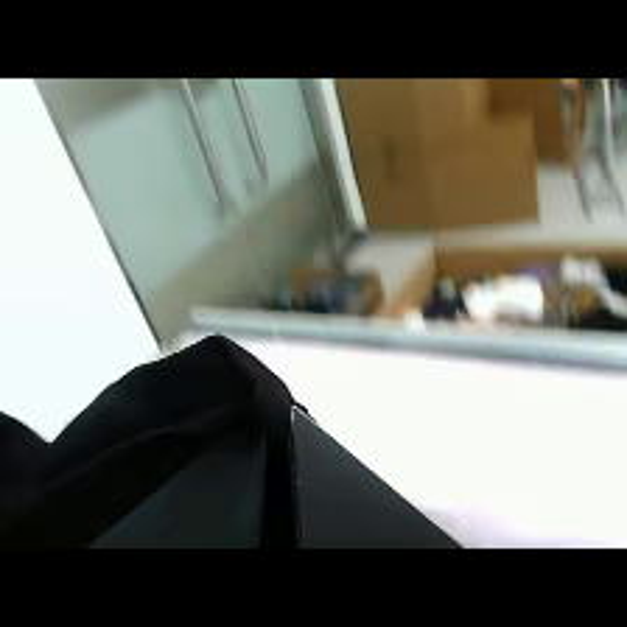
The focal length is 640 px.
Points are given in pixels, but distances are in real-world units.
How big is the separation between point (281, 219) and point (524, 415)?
1540 millimetres

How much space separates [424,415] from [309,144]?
1681mm

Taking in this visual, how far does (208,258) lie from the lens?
2073 millimetres

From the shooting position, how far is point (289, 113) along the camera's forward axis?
2347 mm

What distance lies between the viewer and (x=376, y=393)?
1143 mm

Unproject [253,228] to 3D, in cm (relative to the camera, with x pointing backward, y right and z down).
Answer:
(-224.3, -6.7, -41.6)

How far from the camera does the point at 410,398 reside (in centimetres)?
110.4

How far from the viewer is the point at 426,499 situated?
0.909 m

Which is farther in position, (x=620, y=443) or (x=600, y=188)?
(x=600, y=188)

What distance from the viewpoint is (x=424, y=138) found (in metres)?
2.261

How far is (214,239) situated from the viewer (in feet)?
6.847

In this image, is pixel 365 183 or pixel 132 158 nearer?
pixel 132 158

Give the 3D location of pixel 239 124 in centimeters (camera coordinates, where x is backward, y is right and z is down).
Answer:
(-213.0, -11.0, -73.9)

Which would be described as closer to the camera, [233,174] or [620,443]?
[620,443]

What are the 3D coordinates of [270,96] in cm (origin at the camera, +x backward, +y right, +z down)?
(-224.5, -0.9, -87.7)

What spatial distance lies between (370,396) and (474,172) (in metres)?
1.378

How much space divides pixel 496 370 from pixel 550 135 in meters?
1.488

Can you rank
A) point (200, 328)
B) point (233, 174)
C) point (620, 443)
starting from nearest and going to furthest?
point (620, 443)
point (200, 328)
point (233, 174)

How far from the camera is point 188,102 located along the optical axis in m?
1.925

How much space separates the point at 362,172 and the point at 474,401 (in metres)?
1.638

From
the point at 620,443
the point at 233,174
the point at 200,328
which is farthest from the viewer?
the point at 233,174

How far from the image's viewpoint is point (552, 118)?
2.193 m

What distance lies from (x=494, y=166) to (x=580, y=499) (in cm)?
159.4
